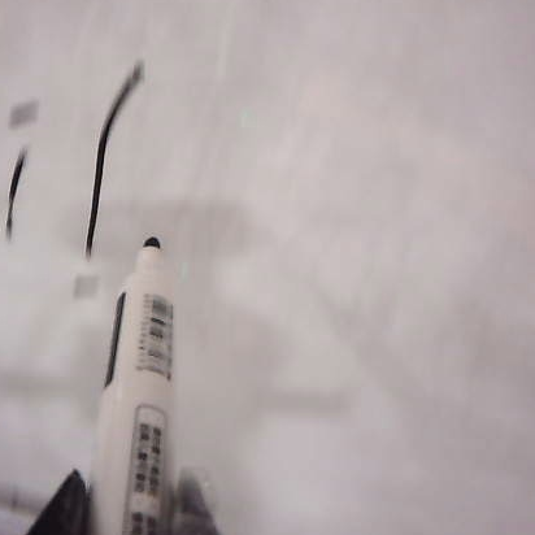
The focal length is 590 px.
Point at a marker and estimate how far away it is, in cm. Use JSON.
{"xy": [129, 514], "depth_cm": 8.9}
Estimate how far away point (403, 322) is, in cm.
27.3
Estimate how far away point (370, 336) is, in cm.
27.9
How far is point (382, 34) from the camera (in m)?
0.210
